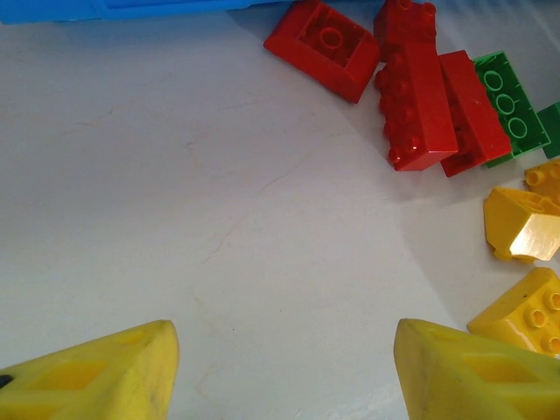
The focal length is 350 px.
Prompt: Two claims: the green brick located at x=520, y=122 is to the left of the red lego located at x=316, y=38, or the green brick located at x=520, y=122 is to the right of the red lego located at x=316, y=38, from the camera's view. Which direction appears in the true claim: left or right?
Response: Right.

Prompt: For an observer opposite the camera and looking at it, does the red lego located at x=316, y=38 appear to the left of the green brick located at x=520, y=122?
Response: No.

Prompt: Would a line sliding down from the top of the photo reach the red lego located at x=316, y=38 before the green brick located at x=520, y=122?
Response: Yes.

